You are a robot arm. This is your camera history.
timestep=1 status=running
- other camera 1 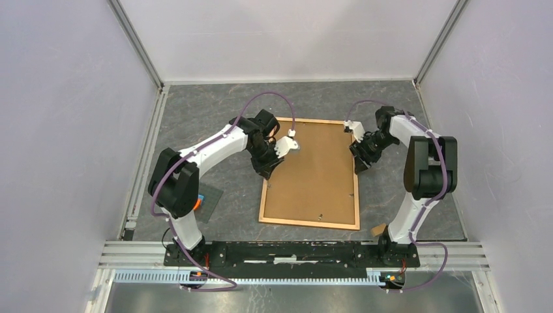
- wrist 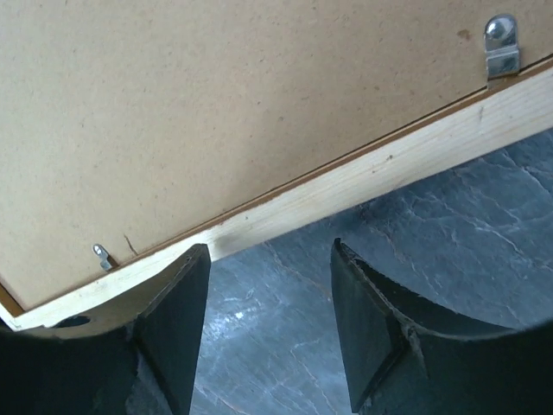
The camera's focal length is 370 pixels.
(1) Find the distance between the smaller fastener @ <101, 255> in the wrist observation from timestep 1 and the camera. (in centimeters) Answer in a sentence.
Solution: From where the picture was taken, the smaller fastener @ <101, 255> in the wrist observation from timestep 1 is about 21.4 centimeters away.
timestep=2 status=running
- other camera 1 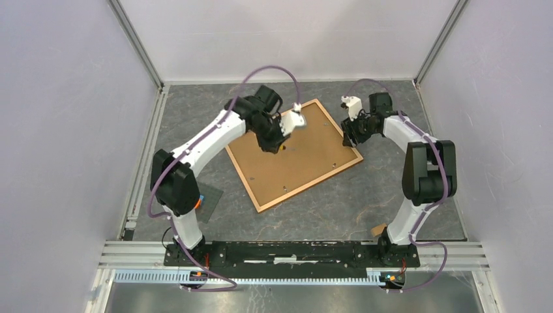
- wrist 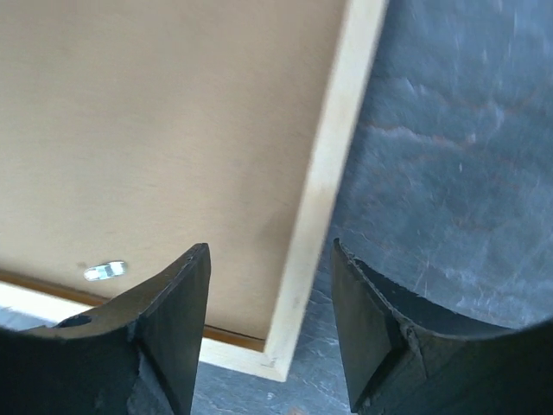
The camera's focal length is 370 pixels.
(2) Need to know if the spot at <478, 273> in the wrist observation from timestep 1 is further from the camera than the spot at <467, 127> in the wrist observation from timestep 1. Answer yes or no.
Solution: yes
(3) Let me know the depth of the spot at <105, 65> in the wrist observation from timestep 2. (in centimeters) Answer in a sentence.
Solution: The spot at <105, 65> in the wrist observation from timestep 2 is at a depth of 18.1 centimeters.
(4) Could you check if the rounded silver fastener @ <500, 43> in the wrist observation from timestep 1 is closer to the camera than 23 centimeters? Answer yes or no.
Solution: yes
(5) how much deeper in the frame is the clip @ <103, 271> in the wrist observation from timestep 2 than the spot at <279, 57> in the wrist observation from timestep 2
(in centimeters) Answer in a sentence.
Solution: The front-to-back separation from the spot at <279, 57> in the wrist observation from timestep 2 back to the clip @ <103, 271> in the wrist observation from timestep 2 is 3.2 centimeters.
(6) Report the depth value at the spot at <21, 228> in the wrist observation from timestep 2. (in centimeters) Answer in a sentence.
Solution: Seen from the camera, the spot at <21, 228> in the wrist observation from timestep 2 lies at a depth of 20.5 centimeters.
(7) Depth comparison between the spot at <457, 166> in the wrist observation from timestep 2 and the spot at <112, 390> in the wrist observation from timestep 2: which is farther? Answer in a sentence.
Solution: Of the spot at <457, 166> in the wrist observation from timestep 2 and the spot at <112, 390> in the wrist observation from timestep 2, the one with the larger depth is the spot at <457, 166> in the wrist observation from timestep 2.
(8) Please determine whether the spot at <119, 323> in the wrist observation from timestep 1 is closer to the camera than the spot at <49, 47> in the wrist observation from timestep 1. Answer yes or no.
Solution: yes
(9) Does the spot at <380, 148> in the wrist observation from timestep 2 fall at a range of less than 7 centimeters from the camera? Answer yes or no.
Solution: no
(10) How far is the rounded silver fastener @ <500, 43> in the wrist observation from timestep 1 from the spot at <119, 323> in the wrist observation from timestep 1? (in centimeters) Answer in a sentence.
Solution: The spot at <119, 323> in the wrist observation from timestep 1 lies at a distance from the rounded silver fastener @ <500, 43> in the wrist observation from timestep 1 of about 12.3 centimeters.
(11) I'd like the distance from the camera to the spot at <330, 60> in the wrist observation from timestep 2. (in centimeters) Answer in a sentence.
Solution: The camera depth at the spot at <330, 60> in the wrist observation from timestep 2 is 17.0 centimeters.
